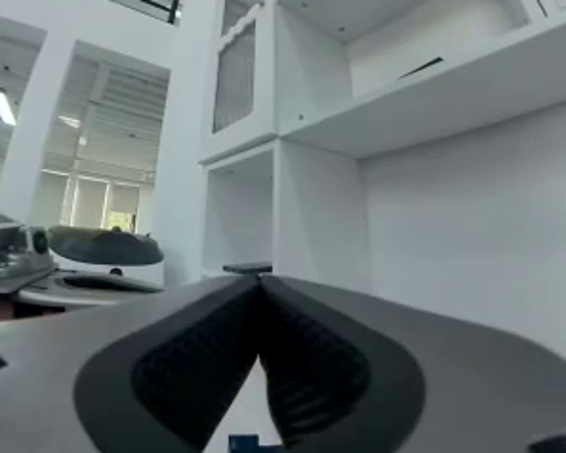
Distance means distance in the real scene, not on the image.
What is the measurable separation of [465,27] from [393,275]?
482mm

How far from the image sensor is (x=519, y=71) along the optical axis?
0.237 metres

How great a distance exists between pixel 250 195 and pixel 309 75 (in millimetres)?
330

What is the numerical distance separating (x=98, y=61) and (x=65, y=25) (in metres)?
0.376

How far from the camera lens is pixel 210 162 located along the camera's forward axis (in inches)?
24.95

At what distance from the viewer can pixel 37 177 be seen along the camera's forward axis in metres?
1.350

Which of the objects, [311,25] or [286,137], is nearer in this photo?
[286,137]

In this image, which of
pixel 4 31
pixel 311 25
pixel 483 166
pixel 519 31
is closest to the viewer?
pixel 519 31

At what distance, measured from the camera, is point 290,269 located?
0.470 metres

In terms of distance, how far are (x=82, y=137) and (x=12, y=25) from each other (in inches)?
93.90

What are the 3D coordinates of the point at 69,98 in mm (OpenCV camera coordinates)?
(-2249, -1188, 2328)

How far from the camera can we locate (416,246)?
1.692ft

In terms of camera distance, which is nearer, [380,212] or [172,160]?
[380,212]

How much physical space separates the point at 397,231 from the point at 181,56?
1.824 metres

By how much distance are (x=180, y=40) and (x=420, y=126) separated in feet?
6.606

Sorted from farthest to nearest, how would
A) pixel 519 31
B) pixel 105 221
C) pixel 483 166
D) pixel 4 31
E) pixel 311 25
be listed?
pixel 105 221 → pixel 4 31 → pixel 311 25 → pixel 483 166 → pixel 519 31

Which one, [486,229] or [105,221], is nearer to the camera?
[486,229]

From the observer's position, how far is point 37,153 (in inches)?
51.97

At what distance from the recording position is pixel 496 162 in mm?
401

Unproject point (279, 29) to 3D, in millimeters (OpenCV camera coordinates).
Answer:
(-3, -373, 461)

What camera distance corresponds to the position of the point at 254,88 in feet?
1.662

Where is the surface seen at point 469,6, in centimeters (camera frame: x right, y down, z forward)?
(36.6, -37.6, 37.7)

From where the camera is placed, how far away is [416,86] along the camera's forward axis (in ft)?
0.929
